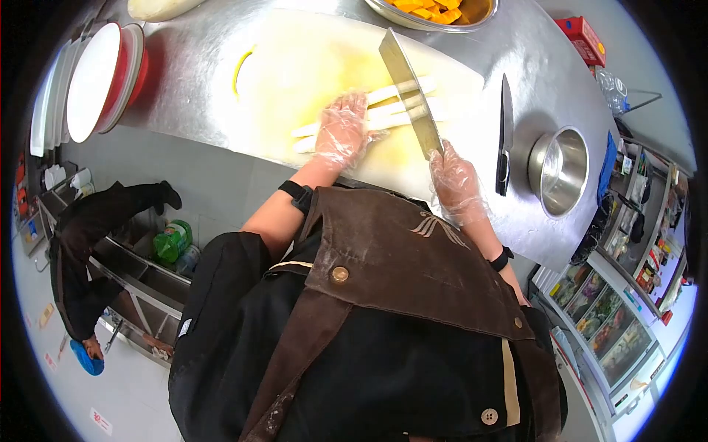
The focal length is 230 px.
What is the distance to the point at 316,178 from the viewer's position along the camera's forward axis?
33.8 cm

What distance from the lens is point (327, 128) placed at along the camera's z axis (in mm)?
350

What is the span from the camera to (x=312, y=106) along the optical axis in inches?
14.86

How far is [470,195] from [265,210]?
0.29 meters

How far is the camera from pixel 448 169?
291mm

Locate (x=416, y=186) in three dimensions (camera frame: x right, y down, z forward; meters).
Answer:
(0.122, -0.087, 0.457)

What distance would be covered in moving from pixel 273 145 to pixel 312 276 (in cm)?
34.3

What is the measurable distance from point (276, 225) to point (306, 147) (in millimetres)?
169

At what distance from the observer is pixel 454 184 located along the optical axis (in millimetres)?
285

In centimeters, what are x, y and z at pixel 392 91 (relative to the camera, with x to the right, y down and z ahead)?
(6.4, -25.2, 35.6)

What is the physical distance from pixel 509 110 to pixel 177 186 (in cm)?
171.1

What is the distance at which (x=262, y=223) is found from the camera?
29.7 cm

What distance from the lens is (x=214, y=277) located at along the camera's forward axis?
0.629 ft

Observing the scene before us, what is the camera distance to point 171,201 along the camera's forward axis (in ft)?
3.79

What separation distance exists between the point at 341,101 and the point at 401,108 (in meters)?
0.11

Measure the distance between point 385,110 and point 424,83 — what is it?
0.332ft

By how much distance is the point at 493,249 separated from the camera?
11.34 inches

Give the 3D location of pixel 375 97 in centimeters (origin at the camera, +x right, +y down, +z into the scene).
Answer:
(3.2, -24.0, 36.3)
